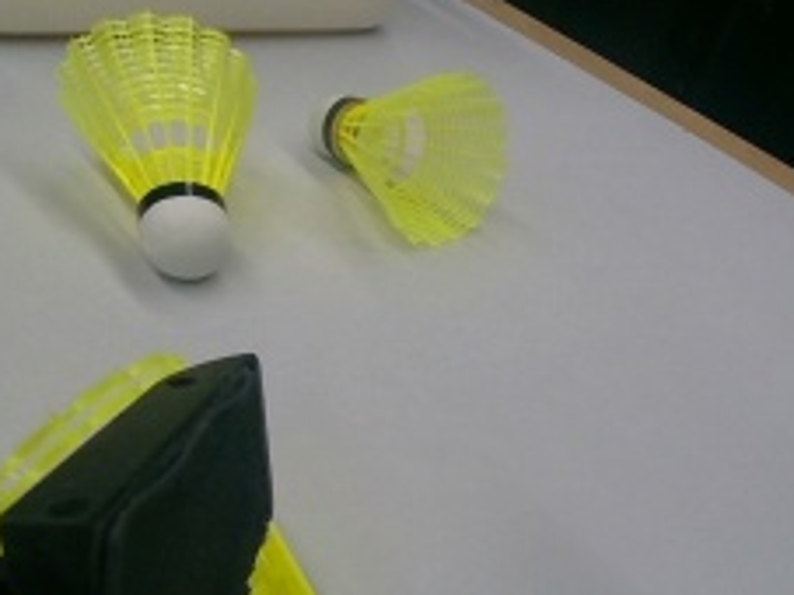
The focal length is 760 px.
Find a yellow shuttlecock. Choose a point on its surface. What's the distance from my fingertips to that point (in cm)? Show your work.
Where the fingertips would meet: pixel (569, 387), depth ≈ 11.2 cm
Yellow shuttlecock: pixel (152, 71), depth ≈ 24.1 cm
Ahead = object depth - fingertip depth = 24.1 - 11.2 = 12.9 cm
Right of the fingertips ≈ -12.2 cm
Down from the fingertips ≈ -9.3 cm
Distance = sqrt(ahead^2 + right^2 + down^2) = sqrt(12.9^2 + (-12.2)^2 + (-9.3)^2) = 20.0 cm
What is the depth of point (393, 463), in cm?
20.8
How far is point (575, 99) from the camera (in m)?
0.458
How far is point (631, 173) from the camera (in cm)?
39.9
